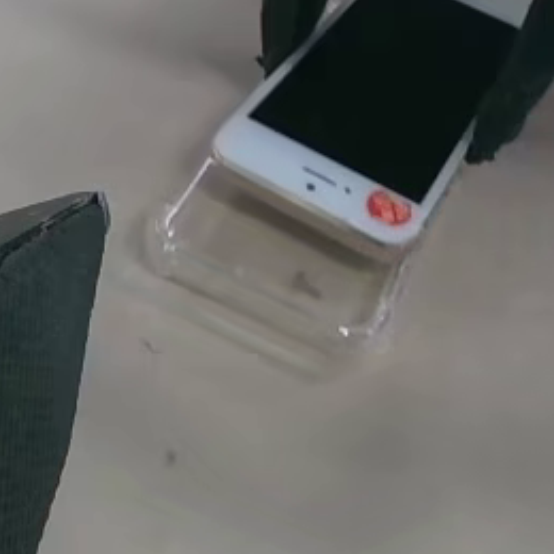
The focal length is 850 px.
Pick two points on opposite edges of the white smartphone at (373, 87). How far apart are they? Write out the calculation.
True size ≈ 5.3 cm
Edges: (304, 48), (468, 142)
Size in pixels = √((468 − 304)² + (142 − 48)²) = 189 px
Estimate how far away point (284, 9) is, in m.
0.226
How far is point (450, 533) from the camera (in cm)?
15.9
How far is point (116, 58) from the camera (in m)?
0.236
